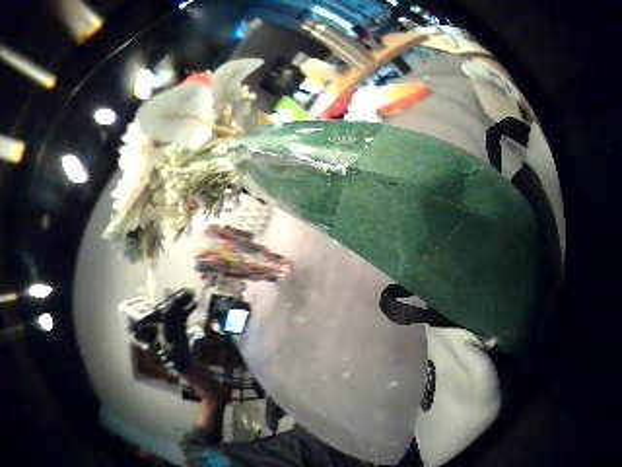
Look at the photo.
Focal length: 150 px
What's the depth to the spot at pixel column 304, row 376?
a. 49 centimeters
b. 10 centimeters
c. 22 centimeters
c
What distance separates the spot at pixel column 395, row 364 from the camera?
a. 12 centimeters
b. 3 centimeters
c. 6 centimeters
a
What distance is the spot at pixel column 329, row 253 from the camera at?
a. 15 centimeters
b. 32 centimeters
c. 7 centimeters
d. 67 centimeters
b
